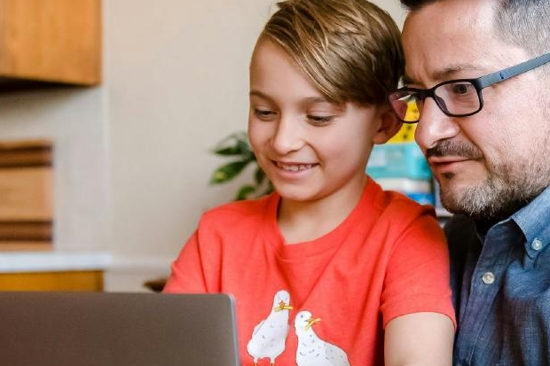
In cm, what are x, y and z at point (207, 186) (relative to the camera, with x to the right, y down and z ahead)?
(-17, 1, 267)

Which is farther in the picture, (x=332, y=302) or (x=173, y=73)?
(x=173, y=73)

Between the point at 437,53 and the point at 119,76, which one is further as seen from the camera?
the point at 119,76

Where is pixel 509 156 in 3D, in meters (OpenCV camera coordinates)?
(0.26, -0.03, 1.15)

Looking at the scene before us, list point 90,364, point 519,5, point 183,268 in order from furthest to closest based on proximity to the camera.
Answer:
point 183,268, point 519,5, point 90,364

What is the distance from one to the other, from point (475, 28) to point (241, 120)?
1503mm

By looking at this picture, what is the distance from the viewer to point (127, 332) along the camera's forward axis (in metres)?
0.76

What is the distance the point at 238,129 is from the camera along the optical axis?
2.61 m

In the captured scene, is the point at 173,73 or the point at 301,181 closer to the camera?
the point at 301,181

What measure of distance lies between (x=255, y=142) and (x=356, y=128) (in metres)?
0.12

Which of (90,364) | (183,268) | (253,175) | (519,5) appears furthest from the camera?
(253,175)

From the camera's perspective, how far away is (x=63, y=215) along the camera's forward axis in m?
2.99

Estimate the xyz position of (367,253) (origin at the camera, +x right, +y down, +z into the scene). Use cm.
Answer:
(11, 8, 122)

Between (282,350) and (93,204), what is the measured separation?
181 cm

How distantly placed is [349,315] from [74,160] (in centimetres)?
190

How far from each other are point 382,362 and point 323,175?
0.23 meters

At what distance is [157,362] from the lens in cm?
75

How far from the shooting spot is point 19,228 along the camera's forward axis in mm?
3058

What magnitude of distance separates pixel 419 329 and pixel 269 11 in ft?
5.08

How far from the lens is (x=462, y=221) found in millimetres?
1387

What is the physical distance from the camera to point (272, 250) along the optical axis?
4.27 feet

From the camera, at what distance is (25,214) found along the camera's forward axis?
120 inches

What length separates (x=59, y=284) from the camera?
279 centimetres
